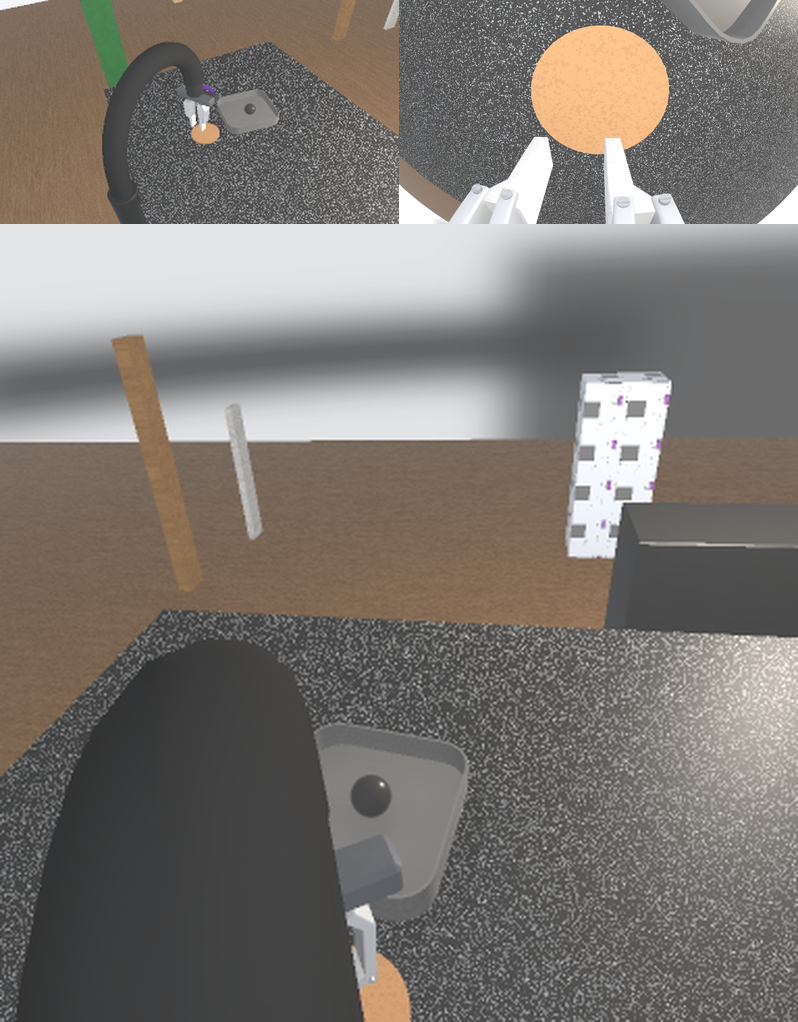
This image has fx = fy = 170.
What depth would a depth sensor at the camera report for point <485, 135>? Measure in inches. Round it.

6

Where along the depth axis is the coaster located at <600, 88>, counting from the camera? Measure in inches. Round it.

5

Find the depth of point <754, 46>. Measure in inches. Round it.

4

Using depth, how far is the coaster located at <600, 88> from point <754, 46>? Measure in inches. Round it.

6

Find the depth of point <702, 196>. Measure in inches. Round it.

8

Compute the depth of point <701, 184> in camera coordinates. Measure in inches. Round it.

7

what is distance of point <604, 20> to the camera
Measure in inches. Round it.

4

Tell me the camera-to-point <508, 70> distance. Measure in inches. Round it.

5

